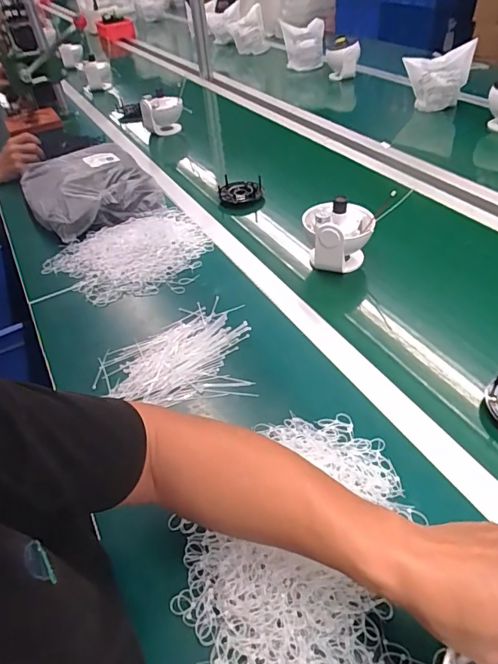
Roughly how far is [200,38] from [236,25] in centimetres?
44.4

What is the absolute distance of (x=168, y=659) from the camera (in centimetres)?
37.5

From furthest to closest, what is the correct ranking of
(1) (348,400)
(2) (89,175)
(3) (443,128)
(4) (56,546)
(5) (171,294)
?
(3) (443,128) → (2) (89,175) → (5) (171,294) → (1) (348,400) → (4) (56,546)

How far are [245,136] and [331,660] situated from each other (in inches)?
49.92

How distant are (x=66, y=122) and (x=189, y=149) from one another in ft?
1.161

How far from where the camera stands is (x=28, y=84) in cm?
122.3

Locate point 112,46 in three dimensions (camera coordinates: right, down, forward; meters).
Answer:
(-0.651, -1.358, 2.175)

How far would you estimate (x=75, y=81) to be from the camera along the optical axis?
1787mm

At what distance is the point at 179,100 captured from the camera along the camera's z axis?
1259 mm

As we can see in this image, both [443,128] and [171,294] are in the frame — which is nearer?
[171,294]

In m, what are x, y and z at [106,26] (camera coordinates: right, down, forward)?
(-0.672, -1.443, 2.164)

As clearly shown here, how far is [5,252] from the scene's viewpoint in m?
1.197

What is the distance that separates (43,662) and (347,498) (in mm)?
216

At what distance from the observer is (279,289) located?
0.843 m

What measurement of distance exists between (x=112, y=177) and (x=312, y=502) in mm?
824

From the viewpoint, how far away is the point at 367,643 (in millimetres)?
366

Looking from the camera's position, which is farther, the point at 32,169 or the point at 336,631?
the point at 32,169

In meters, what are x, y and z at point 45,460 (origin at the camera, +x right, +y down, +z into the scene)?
(-0.129, 0.082, 0.286)

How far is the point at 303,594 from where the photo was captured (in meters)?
0.383

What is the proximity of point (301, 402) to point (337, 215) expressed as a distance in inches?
12.92

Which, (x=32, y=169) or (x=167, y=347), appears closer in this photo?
(x=167, y=347)

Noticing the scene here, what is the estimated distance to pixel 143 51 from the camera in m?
2.145

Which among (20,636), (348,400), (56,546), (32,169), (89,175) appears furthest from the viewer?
(32,169)
